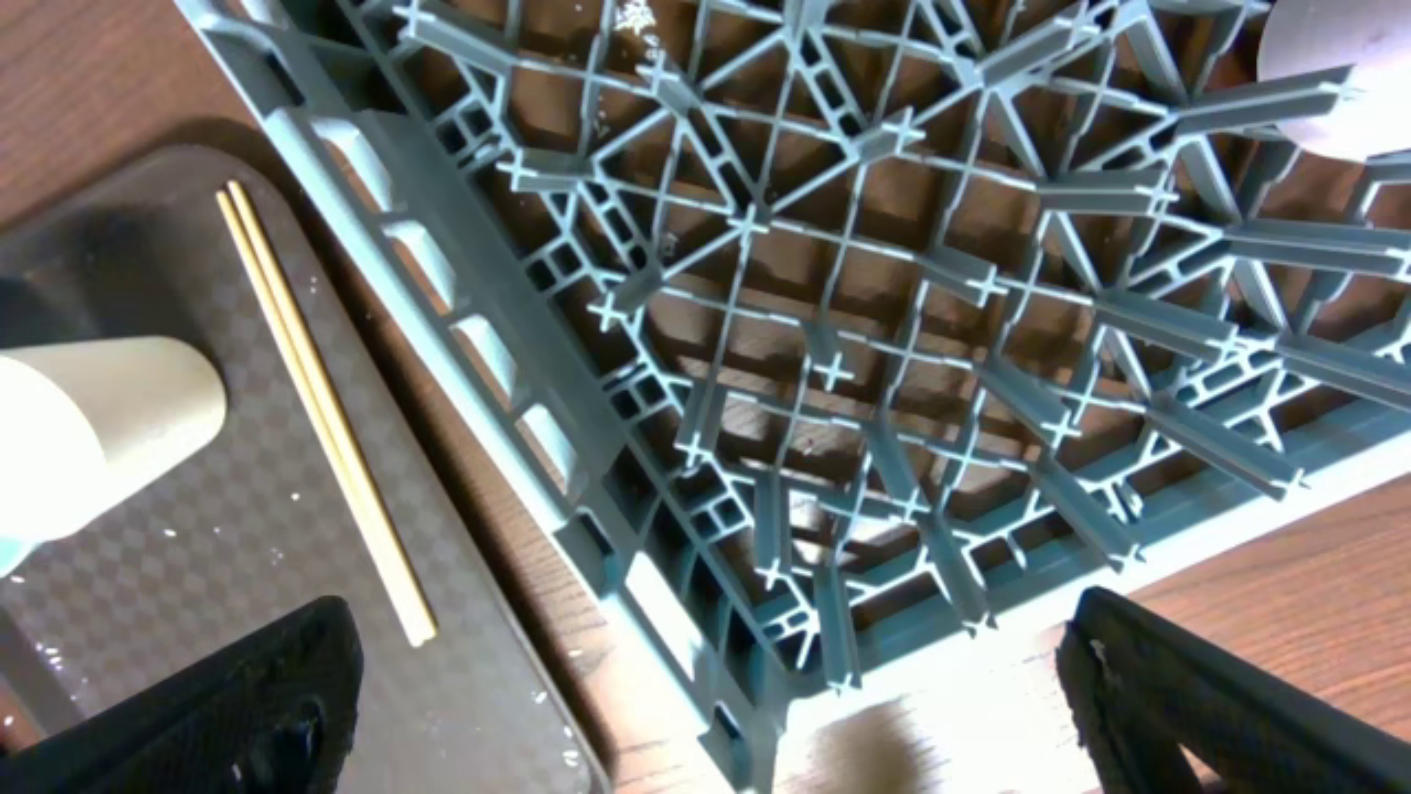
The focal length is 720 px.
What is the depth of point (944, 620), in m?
0.331
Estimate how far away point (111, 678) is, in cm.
40.8
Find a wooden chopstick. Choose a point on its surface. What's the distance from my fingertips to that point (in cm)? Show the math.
Where the fingertips would meet: pixel (697, 657), depth: about 9.5 cm
Wooden chopstick: pixel (248, 232), depth: about 32.6 cm
Ahead = object depth - fingertip depth = 32.6 - 9.5 = 23.1 cm
Right of the fingertips: about -20.7 cm
Down from the fingertips: about -10.9 cm
Straight-line distance = sqrt(ahead^2 + right^2 + down^2) = sqrt(23.1^2 + (-20.7)^2 + (-10.9)^2) = 32.9 cm
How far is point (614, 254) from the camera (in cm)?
31.0
